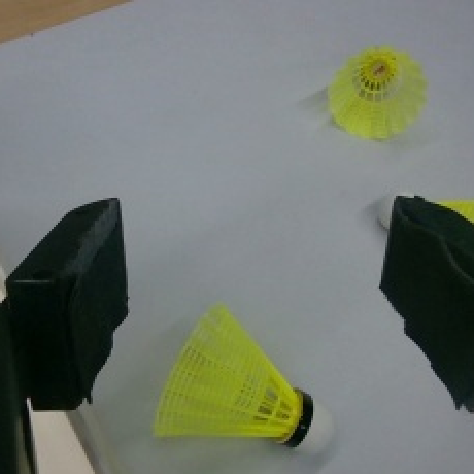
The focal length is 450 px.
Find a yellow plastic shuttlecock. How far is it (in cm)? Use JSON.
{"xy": [378, 87], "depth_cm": 33.1}
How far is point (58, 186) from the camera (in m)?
0.29
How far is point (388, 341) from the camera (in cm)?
25.7
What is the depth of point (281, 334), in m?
0.25
